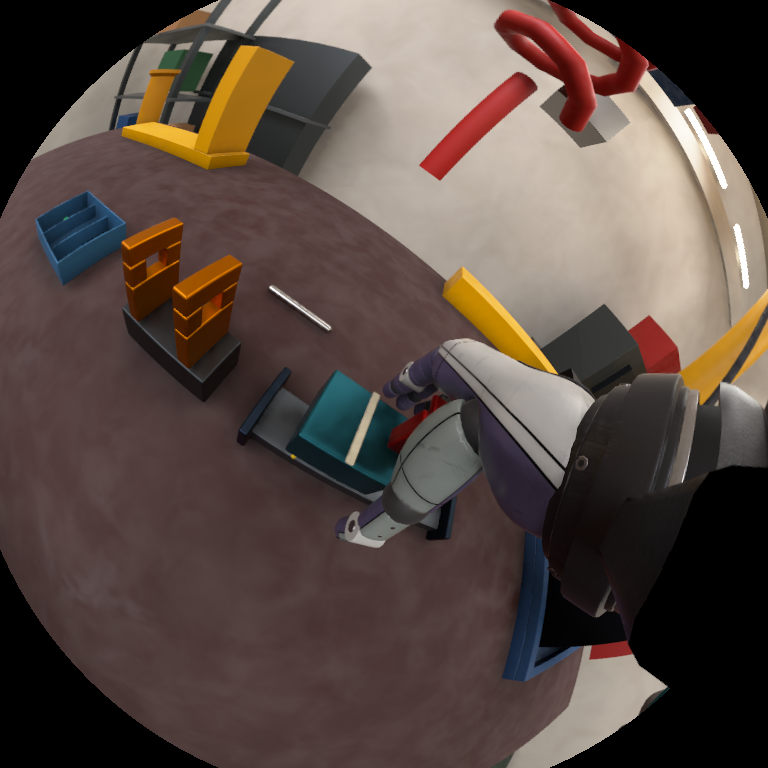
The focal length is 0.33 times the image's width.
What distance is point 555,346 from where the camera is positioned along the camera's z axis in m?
1.499

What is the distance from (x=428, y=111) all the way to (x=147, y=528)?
2.075 meters

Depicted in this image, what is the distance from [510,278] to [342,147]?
1.578 meters

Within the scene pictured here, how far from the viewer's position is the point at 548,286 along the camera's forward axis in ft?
5.049

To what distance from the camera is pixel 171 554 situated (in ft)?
0.326

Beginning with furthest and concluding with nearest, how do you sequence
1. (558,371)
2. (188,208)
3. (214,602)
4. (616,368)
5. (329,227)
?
1. (558,371)
2. (616,368)
3. (329,227)
4. (188,208)
5. (214,602)

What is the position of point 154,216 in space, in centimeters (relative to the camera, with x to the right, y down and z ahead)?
(-33.3, -24.3, 19.6)

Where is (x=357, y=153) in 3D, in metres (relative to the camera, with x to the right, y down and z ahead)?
(-0.185, -1.612, 1.235)

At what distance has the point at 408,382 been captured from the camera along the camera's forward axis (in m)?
0.166

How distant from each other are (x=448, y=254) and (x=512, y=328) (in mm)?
1362

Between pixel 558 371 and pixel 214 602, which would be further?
pixel 558 371

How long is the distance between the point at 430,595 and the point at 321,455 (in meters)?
0.196

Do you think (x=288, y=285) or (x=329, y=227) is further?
(x=329, y=227)

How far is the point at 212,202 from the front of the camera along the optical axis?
276 mm

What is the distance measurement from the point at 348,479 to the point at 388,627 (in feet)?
0.513

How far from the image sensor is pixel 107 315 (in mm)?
128

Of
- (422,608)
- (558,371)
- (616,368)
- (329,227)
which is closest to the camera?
(422,608)

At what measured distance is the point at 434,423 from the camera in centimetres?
8.5

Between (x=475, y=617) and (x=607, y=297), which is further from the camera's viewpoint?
(x=607, y=297)

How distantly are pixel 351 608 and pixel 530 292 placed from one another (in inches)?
81.71

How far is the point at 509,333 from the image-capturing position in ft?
1.857

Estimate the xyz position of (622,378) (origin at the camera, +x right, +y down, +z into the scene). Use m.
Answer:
(1.371, -0.032, 0.988)

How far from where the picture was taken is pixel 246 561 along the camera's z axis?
130 mm
